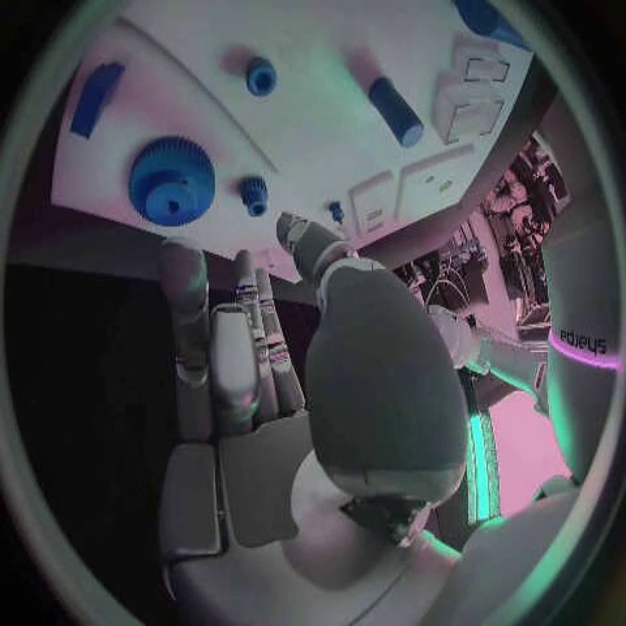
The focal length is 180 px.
<question>From the camera, how far is the surface at (231, 247)?</question>
<answer>Approximately 19 centimetres</answer>
<question>i need the depth for the surface at (241, 223)</question>
<answer>Approximately 16 centimetres</answer>
<question>For this image, determine the depth of the surface at (322, 211).</question>
<answer>Approximately 19 centimetres</answer>
<question>In the actual world, the surface at (189, 228) is how far from the surface at (431, 226)?</question>
<answer>Approximately 46 centimetres</answer>
